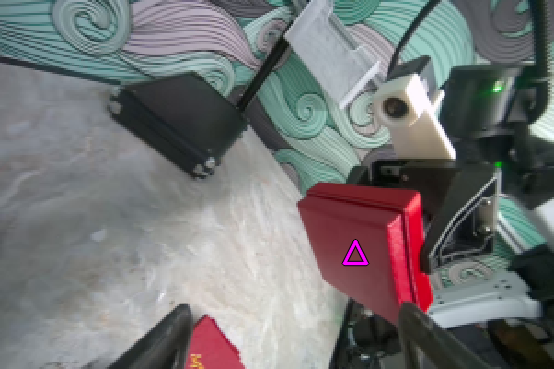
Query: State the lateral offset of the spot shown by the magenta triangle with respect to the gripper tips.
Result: Right: 4.3 cm.
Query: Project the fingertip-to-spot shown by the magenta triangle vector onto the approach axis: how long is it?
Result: 5.1 cm.
